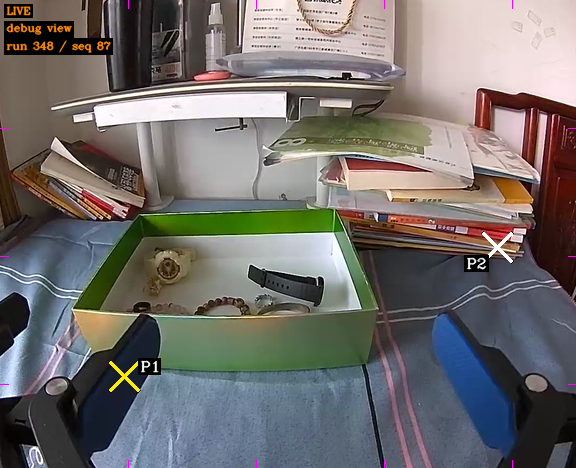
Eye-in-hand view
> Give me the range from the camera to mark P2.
424 mm.
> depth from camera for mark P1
81 mm.
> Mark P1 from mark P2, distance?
499 mm.
